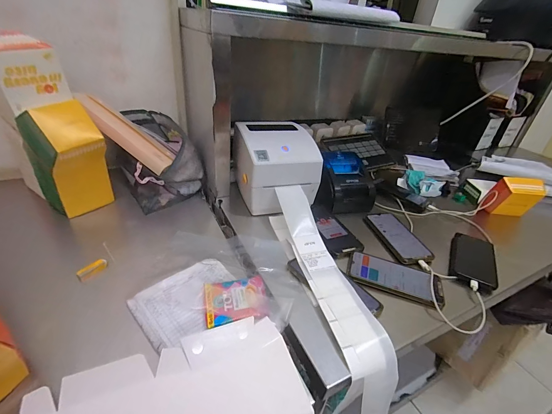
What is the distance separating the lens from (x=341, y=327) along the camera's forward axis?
0.43 meters

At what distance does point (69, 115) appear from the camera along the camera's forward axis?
0.56m

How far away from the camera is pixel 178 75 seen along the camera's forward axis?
79.8 cm

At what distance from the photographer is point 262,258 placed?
56.8cm

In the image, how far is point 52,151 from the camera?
526mm

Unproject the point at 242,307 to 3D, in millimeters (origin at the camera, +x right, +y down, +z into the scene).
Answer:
(-55, 168, 471)

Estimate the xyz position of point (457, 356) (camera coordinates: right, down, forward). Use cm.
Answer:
(67.3, 55.2, 104.5)

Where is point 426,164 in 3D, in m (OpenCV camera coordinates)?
(0.547, -0.155, 1.027)

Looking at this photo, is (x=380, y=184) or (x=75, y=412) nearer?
(x=75, y=412)

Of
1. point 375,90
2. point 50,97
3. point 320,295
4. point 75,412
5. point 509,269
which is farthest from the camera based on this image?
point 375,90

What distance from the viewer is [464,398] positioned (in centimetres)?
119.4

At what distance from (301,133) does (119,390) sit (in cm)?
60.3

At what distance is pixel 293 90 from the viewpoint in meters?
1.49

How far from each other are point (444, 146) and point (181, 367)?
133.7 centimetres

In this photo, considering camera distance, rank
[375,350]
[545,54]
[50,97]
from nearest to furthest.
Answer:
[375,350] → [50,97] → [545,54]

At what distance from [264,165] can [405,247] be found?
35.5 cm

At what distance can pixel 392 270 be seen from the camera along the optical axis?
21.53 inches

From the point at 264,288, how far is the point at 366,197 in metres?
0.37

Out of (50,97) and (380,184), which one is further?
(380,184)

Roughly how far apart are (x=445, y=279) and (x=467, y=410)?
3.365 feet

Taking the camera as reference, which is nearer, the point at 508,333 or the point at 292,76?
the point at 508,333

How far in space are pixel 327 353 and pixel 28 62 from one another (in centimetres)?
72.4

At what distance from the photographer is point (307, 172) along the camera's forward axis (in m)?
0.64
